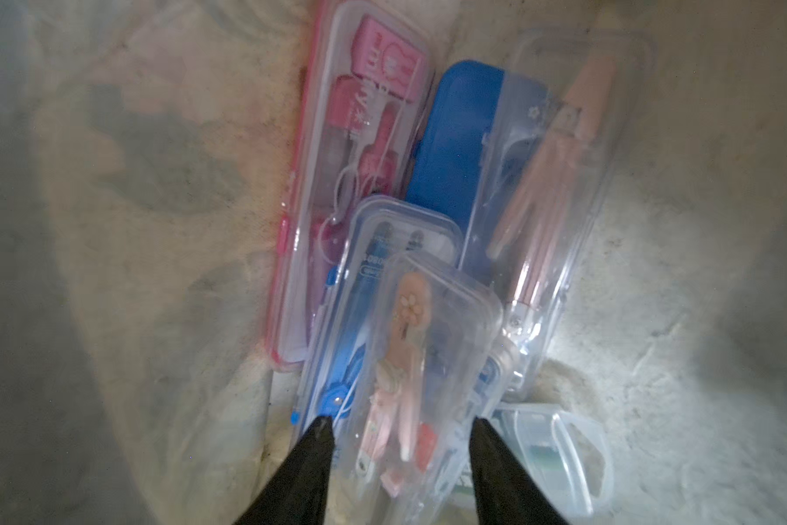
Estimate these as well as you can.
The gripper's remaining advance to be level with the solid blue lid seen at (447, 168) is 8.4 cm.
Relative to the gripper, the solid blue lid seen at (447, 168) is on the right.
Projected onto the approach axis, the distance from the fingertips to the pink-edged case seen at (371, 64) comes to 7.6 cm.
In image space, the end effector points at the solid blue lid seen at (447, 168) after moving up.
Depth aside, aligning with the pink-edged case needs a move of 1.5 cm left and 10.2 cm up.
